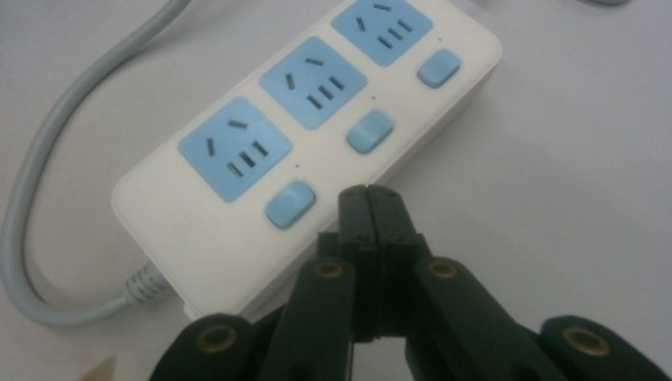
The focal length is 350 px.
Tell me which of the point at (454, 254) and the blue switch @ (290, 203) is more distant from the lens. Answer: The point at (454, 254)
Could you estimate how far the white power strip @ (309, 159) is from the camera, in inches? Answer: 5.2 inches
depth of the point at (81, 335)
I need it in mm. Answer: 142 millimetres
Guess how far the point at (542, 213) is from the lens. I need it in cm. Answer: 15.7 centimetres
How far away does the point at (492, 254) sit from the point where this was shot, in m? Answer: 0.152 metres
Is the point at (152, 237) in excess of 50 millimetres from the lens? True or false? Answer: True
